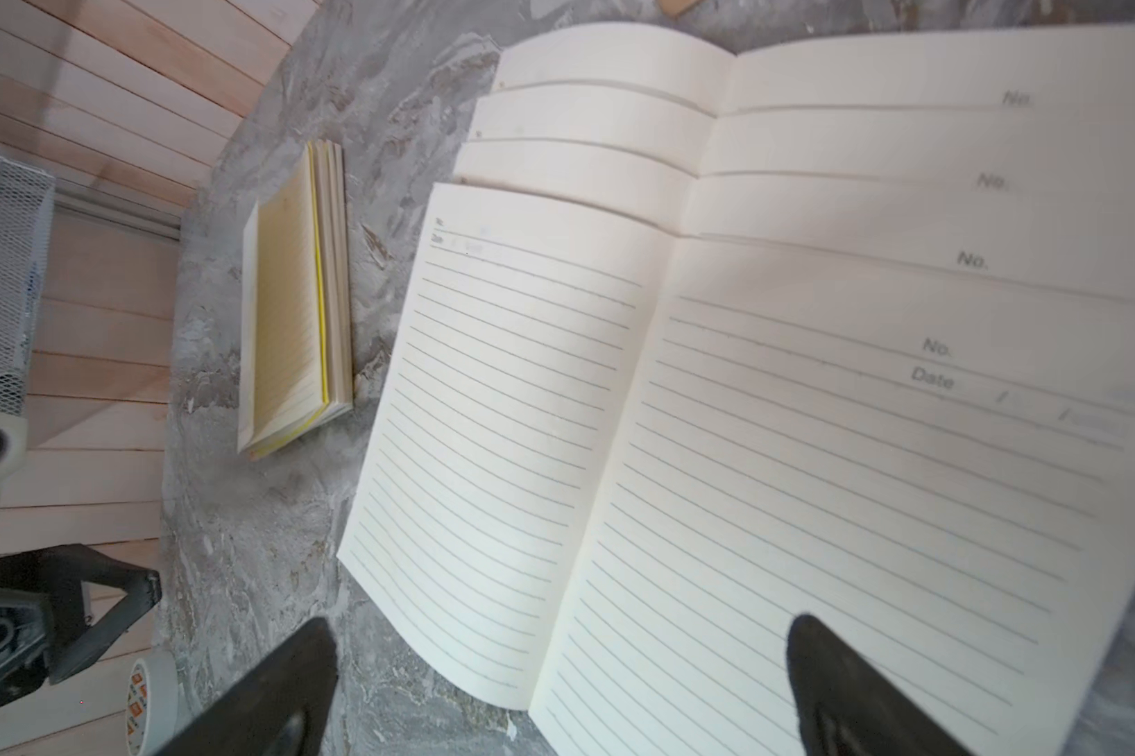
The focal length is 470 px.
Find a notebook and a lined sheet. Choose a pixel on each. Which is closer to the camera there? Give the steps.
Notebook: at (297, 294), depth ≈ 36.1 cm
Lined sheet: at (533, 277), depth ≈ 22.1 cm
Comparison: 22.1 < 36.1
Closer: lined sheet
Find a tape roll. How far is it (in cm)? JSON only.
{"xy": [154, 682], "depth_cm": 49.1}
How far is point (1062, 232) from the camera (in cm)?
12.7
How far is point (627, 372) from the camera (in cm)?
20.5
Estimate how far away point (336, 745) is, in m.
0.309
